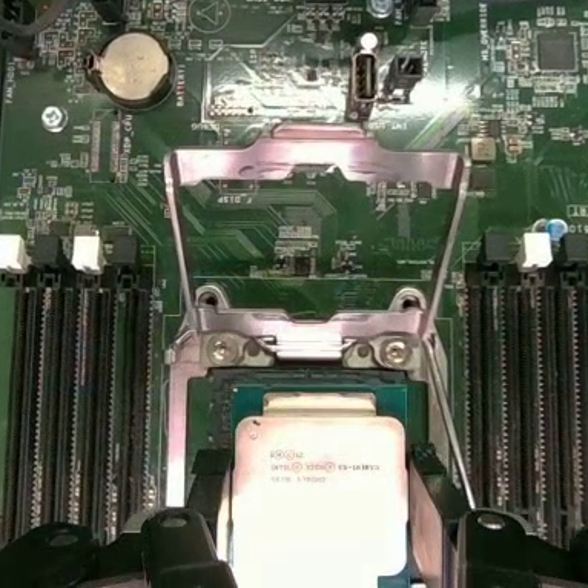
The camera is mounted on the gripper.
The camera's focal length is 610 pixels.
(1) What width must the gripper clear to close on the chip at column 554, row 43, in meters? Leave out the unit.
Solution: 0.012
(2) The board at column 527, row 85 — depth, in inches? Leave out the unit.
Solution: 7.0
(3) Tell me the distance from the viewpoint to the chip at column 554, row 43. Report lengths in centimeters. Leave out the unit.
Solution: 17.8
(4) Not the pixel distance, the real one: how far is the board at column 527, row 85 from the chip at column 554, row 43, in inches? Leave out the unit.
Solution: 0.6
